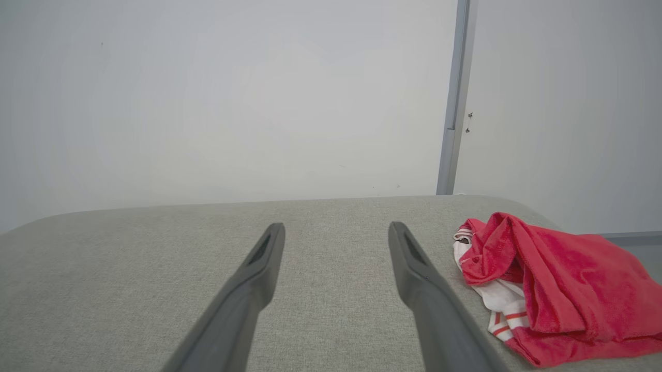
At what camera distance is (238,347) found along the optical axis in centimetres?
6.6

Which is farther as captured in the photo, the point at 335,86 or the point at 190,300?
the point at 335,86

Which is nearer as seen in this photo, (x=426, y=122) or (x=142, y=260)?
(x=142, y=260)

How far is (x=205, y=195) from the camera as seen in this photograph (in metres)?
0.703

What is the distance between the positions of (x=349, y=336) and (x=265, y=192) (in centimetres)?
52.2

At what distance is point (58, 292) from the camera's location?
0.992 feet

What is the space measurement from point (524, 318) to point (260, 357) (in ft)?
0.758

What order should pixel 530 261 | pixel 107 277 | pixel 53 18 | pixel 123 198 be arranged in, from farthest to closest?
pixel 123 198 > pixel 53 18 > pixel 107 277 > pixel 530 261

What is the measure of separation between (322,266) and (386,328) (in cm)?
10.4

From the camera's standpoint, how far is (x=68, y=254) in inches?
14.81

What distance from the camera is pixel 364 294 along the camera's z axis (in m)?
0.268

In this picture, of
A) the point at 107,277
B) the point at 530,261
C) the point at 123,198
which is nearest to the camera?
the point at 530,261

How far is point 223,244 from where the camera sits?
0.367 meters

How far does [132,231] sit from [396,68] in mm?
618

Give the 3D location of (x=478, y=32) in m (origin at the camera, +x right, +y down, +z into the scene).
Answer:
(0.336, -0.347, 0.562)

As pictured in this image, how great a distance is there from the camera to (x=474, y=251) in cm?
29.8

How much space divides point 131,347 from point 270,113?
50.8 centimetres

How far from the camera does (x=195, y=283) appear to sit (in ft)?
0.975

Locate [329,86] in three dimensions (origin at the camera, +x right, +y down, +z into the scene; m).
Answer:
(0.000, -0.232, 0.592)

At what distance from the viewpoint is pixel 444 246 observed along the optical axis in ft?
1.106

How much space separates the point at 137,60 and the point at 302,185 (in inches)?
18.94

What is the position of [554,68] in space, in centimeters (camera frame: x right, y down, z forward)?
(55.1, -28.6, 59.8)

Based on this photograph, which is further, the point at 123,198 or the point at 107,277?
the point at 123,198
